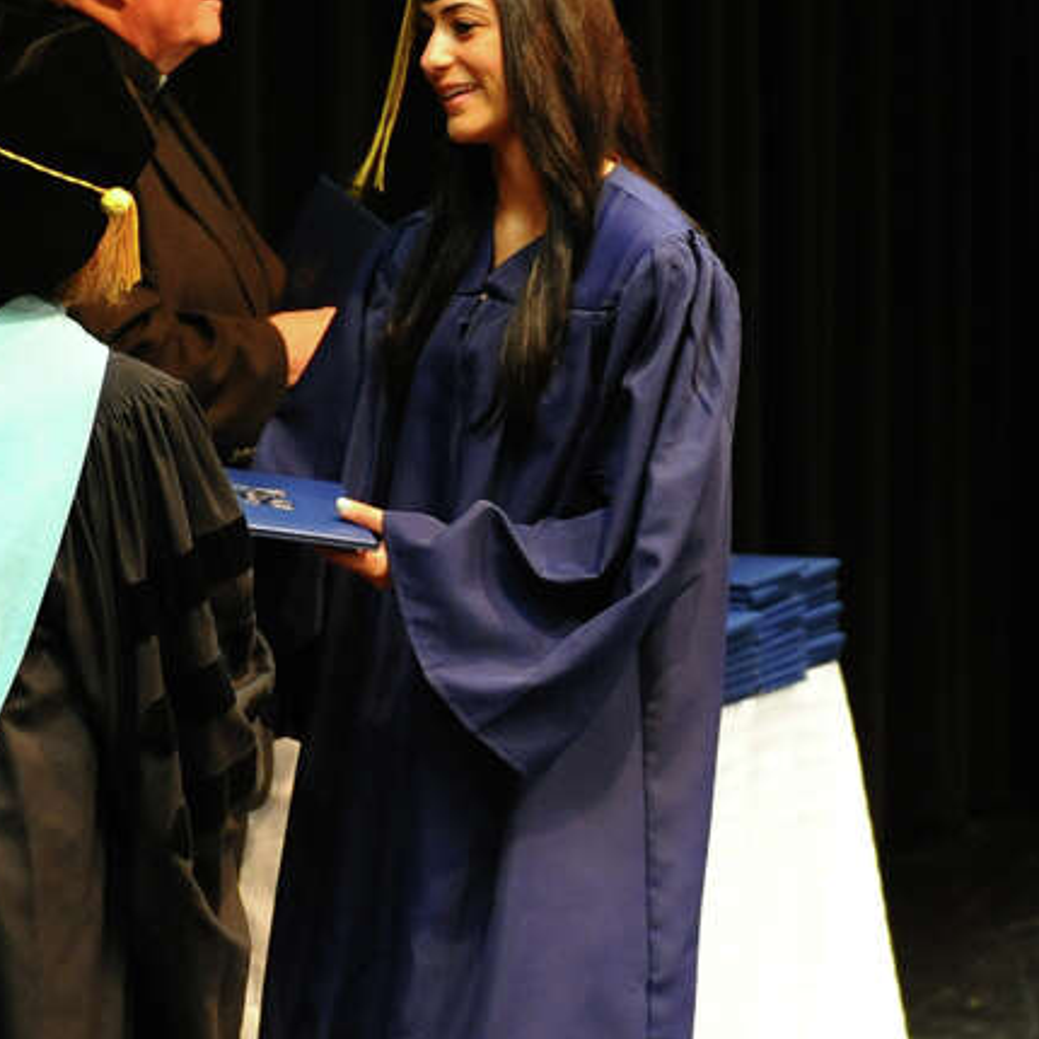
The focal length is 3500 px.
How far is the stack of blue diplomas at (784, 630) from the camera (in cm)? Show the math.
Edges: (741, 554), (741, 703)
Physical span ~ 19.5 cm
Apparent span = 703 - 554 = 149 px
Distance = focal length * physical span / apparent span = 3500 * 19.5 / 149 = 458.1 cm
